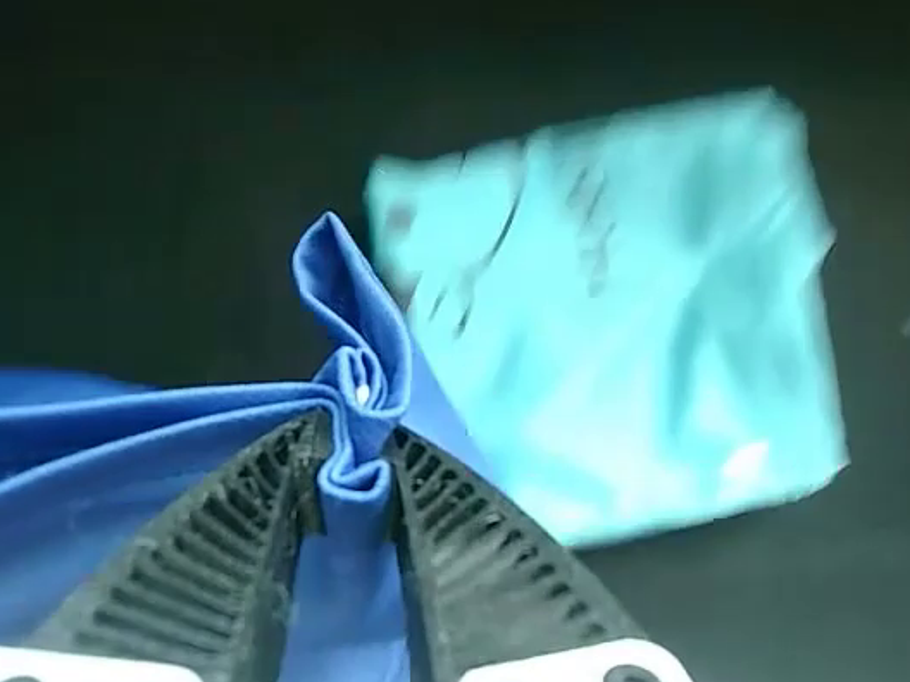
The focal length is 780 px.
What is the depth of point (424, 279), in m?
0.291
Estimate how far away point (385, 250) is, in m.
0.293
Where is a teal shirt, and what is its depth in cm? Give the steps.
Pixel: (624, 328)
Endpoints: (581, 121), (658, 531)
Span in pixels = √((658 - 581)² + (531 - 121)²) = 417 px
True span ≈ 17.2 cm
Depth = focal length × true span / span in pixels = 780 × 17.2 / 417 = 32.2 cm
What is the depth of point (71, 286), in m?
0.303
